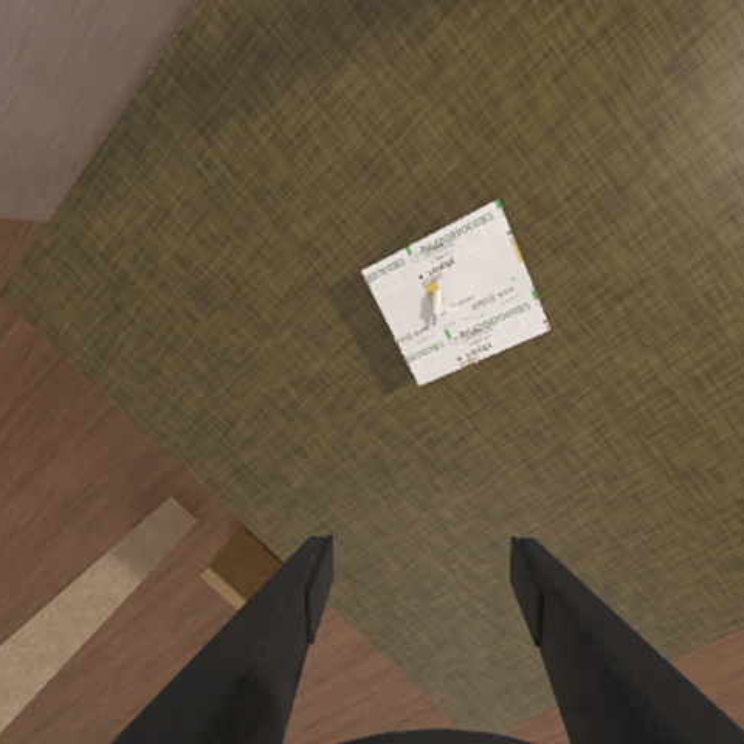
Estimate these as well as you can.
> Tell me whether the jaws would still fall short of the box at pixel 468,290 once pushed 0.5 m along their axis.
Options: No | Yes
No
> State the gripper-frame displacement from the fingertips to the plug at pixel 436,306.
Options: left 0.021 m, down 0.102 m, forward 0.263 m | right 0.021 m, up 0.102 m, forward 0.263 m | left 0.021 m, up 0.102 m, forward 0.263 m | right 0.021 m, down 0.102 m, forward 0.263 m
right 0.021 m, up 0.102 m, forward 0.263 m
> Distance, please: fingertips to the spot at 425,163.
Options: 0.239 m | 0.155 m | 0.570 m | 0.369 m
0.369 m
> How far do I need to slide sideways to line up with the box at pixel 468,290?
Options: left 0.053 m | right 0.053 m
right 0.053 m
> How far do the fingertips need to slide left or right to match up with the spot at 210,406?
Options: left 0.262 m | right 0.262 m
left 0.262 m
